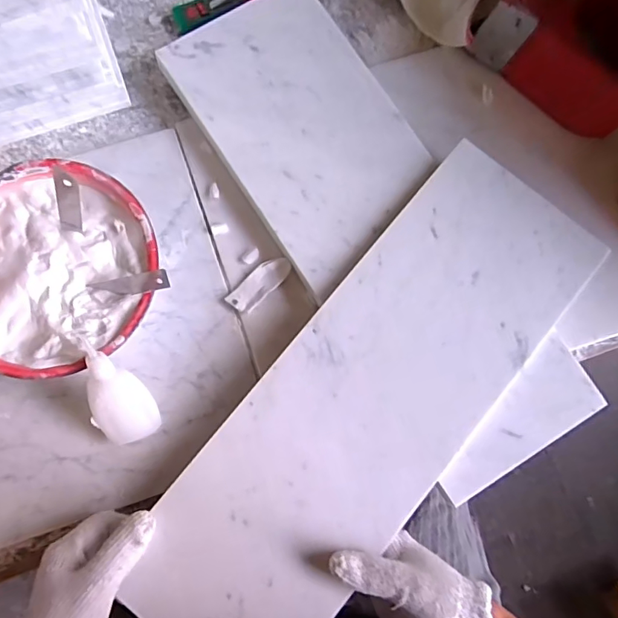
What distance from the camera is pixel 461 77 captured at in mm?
490

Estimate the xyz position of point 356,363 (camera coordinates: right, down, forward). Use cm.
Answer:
(3.6, 4.5, 38.1)

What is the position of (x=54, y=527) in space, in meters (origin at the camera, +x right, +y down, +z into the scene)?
(-0.203, 0.174, 0.351)

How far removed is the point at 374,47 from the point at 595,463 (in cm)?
112.3

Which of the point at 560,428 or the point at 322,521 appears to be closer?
the point at 322,521

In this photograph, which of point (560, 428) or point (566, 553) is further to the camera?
point (566, 553)

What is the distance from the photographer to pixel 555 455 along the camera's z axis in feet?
3.872

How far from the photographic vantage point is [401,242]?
0.409 meters

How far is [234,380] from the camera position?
395 mm

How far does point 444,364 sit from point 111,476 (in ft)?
0.923

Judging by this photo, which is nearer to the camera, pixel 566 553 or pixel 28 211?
pixel 28 211

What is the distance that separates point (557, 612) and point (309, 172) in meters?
1.203

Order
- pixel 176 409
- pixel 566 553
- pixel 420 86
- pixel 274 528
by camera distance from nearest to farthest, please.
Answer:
pixel 274 528, pixel 176 409, pixel 420 86, pixel 566 553

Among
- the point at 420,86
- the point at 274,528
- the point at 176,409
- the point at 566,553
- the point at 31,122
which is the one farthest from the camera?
the point at 566,553

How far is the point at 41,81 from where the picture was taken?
1.290 ft

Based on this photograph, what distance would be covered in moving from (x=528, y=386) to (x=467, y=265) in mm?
109

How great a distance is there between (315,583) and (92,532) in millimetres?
167

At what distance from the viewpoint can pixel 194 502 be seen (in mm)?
340

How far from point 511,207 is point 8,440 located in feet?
1.511

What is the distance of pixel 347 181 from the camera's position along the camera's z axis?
1.399 ft

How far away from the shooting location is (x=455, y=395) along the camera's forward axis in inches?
15.21

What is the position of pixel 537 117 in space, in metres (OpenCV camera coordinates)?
(0.211, -0.176, 0.494)

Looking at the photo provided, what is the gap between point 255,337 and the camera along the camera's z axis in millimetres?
405
